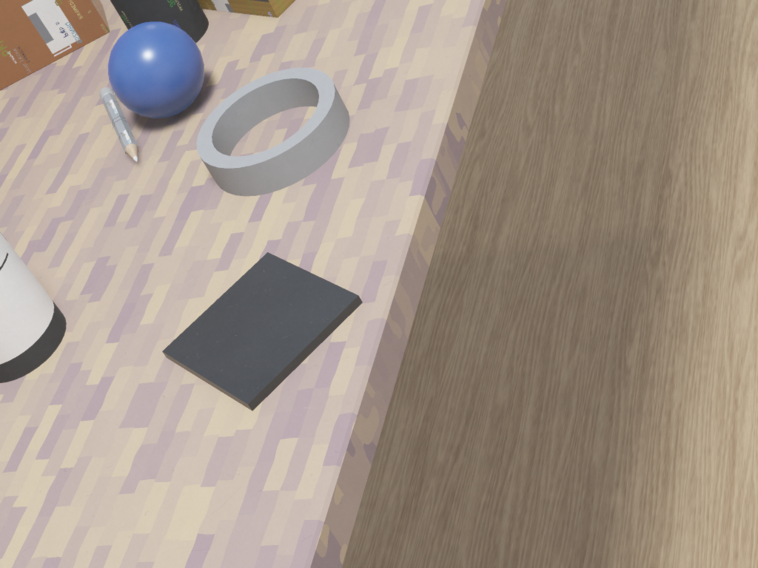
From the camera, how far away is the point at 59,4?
1.14m

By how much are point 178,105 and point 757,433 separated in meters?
1.02

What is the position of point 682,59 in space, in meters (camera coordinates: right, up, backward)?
(0.493, 0.364, -2.355)

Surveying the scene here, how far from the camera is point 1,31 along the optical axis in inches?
44.85

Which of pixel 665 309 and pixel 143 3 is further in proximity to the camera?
pixel 665 309

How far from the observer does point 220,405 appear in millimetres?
784

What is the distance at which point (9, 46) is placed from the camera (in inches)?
45.19

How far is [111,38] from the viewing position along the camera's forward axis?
45.47 inches

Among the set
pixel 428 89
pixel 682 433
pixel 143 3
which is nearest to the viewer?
pixel 428 89

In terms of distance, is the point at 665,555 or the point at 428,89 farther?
the point at 665,555

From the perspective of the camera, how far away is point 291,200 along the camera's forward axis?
895 millimetres

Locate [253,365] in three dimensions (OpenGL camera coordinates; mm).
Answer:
(-68, -44, -787)

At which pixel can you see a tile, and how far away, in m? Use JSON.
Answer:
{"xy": [261, 329], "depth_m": 0.807}

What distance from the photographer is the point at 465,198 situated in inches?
91.34

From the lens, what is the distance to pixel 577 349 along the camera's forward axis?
1.99m

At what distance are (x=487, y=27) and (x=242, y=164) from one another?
200 millimetres

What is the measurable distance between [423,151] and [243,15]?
0.918 ft

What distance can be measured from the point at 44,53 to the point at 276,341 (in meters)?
0.47
